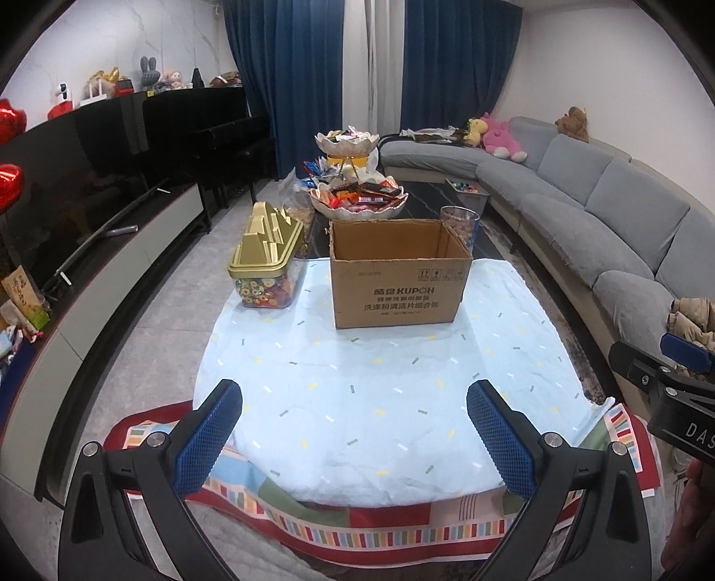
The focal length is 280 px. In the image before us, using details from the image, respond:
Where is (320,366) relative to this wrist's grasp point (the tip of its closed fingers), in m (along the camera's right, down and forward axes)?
(-0.056, 0.070, 0.318)

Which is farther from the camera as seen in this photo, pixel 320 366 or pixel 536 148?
pixel 536 148

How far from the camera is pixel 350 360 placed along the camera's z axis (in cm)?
45.7

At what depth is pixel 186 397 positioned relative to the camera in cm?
81.7

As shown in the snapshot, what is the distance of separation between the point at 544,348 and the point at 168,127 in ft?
7.136

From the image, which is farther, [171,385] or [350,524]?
[171,385]

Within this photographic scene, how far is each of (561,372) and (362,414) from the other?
0.390m

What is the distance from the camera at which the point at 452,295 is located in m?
0.467

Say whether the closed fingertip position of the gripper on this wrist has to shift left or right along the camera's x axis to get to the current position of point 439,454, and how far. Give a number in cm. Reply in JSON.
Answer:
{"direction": "right", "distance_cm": 12.0}

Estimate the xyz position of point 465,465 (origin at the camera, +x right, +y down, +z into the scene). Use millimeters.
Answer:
(155, 224, 312)

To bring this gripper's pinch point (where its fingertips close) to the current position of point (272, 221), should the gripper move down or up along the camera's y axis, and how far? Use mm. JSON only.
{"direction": "up", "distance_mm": 200}

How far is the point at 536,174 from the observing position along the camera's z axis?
170.8 centimetres

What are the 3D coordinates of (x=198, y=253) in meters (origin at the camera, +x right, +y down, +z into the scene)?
(-0.990, -0.319, 1.529)

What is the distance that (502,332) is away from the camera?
49.5 cm

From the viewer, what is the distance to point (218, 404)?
87 mm

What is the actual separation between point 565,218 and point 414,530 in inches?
52.30

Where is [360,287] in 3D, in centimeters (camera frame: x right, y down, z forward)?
(1.1, -2.7, 44.2)

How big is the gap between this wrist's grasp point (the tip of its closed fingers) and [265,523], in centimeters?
26.3

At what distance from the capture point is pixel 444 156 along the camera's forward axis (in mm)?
1802

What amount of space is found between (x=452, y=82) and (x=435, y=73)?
19.8 cm

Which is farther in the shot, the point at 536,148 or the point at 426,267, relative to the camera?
the point at 536,148

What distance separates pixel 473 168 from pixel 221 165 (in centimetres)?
191.5

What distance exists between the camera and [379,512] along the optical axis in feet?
1.152

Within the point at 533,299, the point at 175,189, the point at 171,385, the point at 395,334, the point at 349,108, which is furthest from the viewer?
the point at 349,108

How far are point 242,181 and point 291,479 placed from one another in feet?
7.281

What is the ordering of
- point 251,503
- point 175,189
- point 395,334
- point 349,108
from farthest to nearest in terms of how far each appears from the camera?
point 349,108
point 175,189
point 395,334
point 251,503

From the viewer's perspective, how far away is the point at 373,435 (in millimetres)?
356
